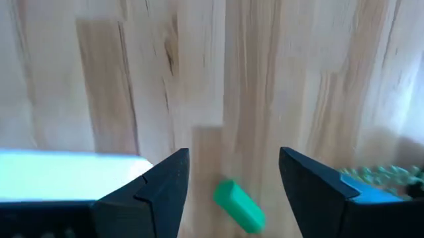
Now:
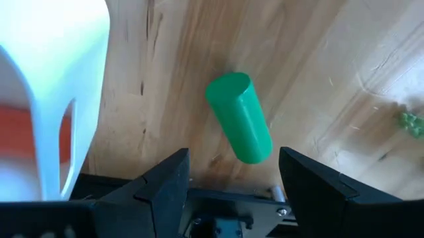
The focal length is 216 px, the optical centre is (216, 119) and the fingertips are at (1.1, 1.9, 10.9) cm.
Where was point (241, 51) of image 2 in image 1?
[226, 169]
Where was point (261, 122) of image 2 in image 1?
[252, 205]
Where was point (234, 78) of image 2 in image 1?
[226, 184]
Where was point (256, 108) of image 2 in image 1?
[244, 197]
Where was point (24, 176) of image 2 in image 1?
out of view
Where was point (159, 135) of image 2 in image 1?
[193, 232]
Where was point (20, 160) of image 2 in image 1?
out of view
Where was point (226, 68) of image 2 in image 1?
[221, 179]
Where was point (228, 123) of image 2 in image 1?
[232, 212]
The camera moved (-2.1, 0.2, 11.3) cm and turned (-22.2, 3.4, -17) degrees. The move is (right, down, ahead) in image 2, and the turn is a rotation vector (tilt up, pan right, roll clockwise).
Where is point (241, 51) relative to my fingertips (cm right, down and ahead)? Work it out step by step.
In image 1: (226, 169)
Lens distortion: small
With the camera's turn undone = (226, 169) rotated by (22.2, -3.4, 17) degrees = (211, 84)
Disparity in y = 84 − 51 = 33 px
Pixels from centre = 84 − 119 = -35 px
Depth = (focal length × move down − pixels from centre × move ahead) / disparity = (216 × 0.2 − (-35) × 11.3) / 33 = (43.2 − (-395.5)) / 33 = 438.7 / 33 = 13.3 cm
Right of the camera = (x − centre x) × depth / focal length = (241 − 216) × 13.3 / 216 = 1.5 cm
Down from the camera = (y − centre y) × depth / focal length = (51 − 119) × 13.3 / 216 = -4.2 cm
From the fingertips = (right, down, depth) − fingertips = (1.5, -4.2, 13.3) − (1.1, 1.9, 10.9) = (0.4, -6.1, 2.4) cm
If I closed now, would that point be between the fingertips? no
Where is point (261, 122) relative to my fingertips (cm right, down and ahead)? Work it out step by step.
In image 1: (252, 205)
Lens distortion: small
With the camera's turn undone = (252, 205) rotated by (22.2, -3.4, 17) degrees = (224, 122)
Disparity in x = 224 − 261 = -37 px
Pixels from centre = 224 − 216 = 8 px
Depth = (focal length × move right − pixels from centre × move ahead) / disparity = (216 × (-2.1) − 8 × 11.3) / (-37) = (-453.6 − 90.4) / (-37) = -544 / (-37) = 14.7 cm
Right of the camera = (x − centre x) × depth / focal length = (261 − 216) × 14.7 / 216 = 3.1 cm
Down from the camera = (y − centre y) × depth / focal length = (122 − 119) × 14.7 / 216 = 0.2 cm
From the fingertips = (right, down, depth) − fingertips = (3.1, 0.2, 14.7) − (1.1, 1.9, 10.9) = (2.0, -1.7, 3.8) cm
If I closed now, would that point be between the fingertips? no
